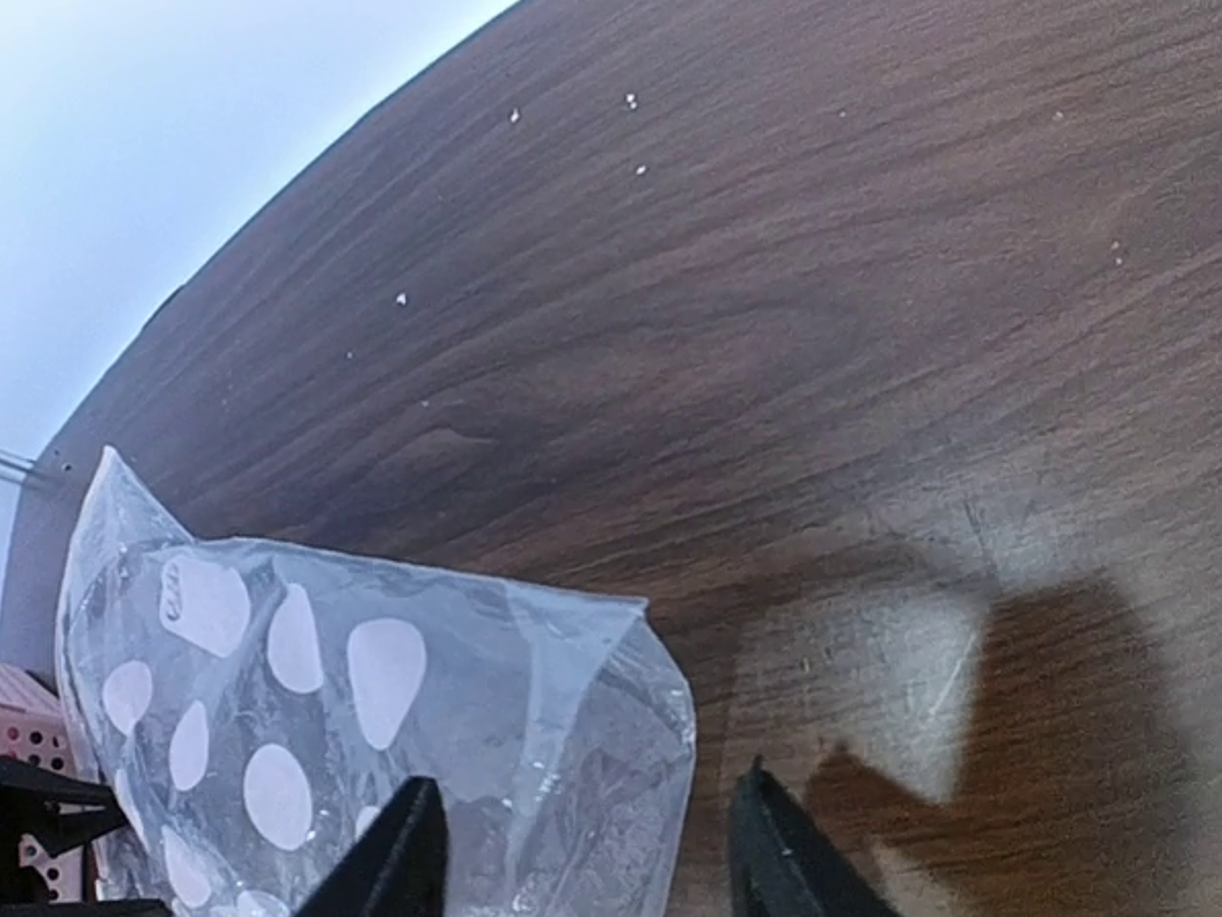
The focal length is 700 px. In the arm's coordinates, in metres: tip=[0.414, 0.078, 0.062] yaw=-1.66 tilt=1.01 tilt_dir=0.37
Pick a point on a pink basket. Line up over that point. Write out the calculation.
Pink basket: at (17, 719)
Where the gripper would land: (735, 785)
Offset right in the image ~ -0.398 m
Offset up in the image ~ -0.008 m (measured parallel to the ground, though from here the point appears above the landing spot)
Image right, in the arm's axes = (cos(yaw), sin(yaw)) = (cos(-1.66), sin(-1.66)) = (-0.089, -0.996)
Image up, in the arm's axes = (-sin(yaw), cos(yaw)) = (0.996, -0.089)
Move = offset right * image right + offset up * image up = -0.398 * (-0.089, -0.996) + (-0.008) * (0.996, -0.089) = (0.027, 0.397) m
New position = tip + move = (0.414, 0.078) + (0.027, 0.397) = (0.441, 0.475) m
Length of the move = sqrt(0.027**2 + 0.397**2) = 0.398 m
Already lined up (within 0.02 m)? 0.398 >= 0.02, so no
